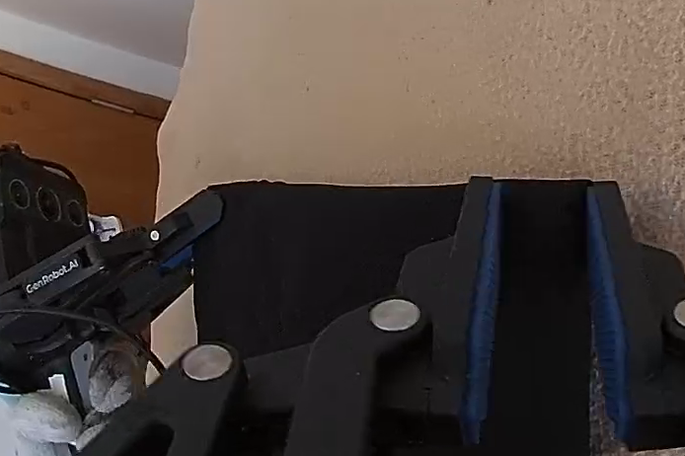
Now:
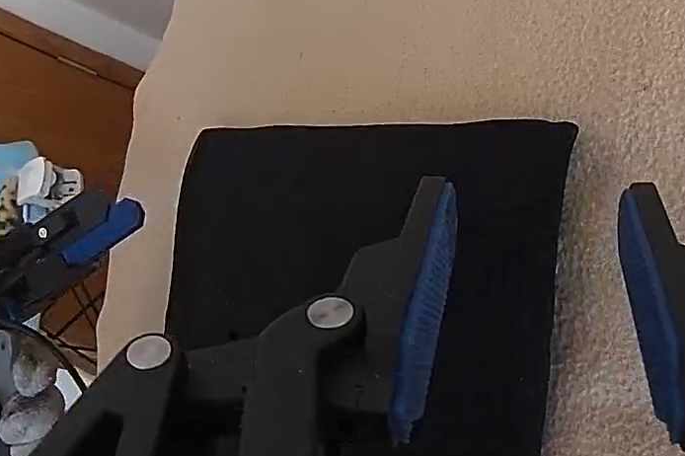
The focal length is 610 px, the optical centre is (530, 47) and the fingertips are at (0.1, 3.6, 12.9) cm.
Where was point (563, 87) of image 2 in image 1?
[590, 117]
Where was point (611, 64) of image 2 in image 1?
[646, 86]
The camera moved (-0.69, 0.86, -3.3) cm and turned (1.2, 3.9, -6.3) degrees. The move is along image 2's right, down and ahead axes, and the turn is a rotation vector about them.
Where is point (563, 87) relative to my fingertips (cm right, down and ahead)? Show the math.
Same point in image 1: (590, 117)
Lens distortion: small
Corrected for the turn = (590, 117) rotated by (-1.2, -3.9, 6.3) degrees = (540, 134)
Parallax in y = 134 - 87 = 47 px
Pixels from centre = 134 - 47 = 87 px
Depth = (focal length * move down - pixels from centre * move ahead) / parallax = (610 * 0.86 - 87 * (-3.3)) / 47 = (524.6 - (-287.1)) / 47 = 811.7 / 47 = 17.3 cm
Right of the camera = (x - centre x) * depth / focal length = (563 - 530) * 17.3 / 610 = 0.9 cm
Down from the camera = (y - centre y) * depth / focal length = (87 - 47) * 17.3 / 610 = 1.1 cm
From the fingertips = (right, down, depth) - fingertips = (0.9, 1.1, 17.3) - (0.1, 3.6, 12.9) = (0.8, -2.5, 4.4) cm
Is that point where the fingertips would close? no
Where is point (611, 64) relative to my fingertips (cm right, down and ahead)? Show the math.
Same point in image 1: (646, 86)
Lens distortion: small
Corrected for the turn = (646, 86) rotated by (-1.2, -3.9, 6.3) degrees = (598, 108)
Parallax in y = 108 - 64 = 44 px
Pixels from centre = 108 - 47 = 61 px
Depth = (focal length * move down - pixels from centre * move ahead) / parallax = (610 * 0.86 - 61 * (-3.3)) / 44 = (524.6 - (-201.3)) / 44 = 725.9 / 44 = 16.5 cm
Right of the camera = (x - centre x) * depth / focal length = (611 - 530) * 16.5 / 610 = 2.2 cm
Down from the camera = (y - centre y) * depth / focal length = (64 - 47) * 16.5 / 610 = 0.5 cm
From the fingertips = (right, down, depth) - fingertips = (2.2, 0.5, 16.5) - (0.1, 3.6, 12.9) = (2.1, -3.1, 3.6) cm
Is that point where the fingertips would close? no
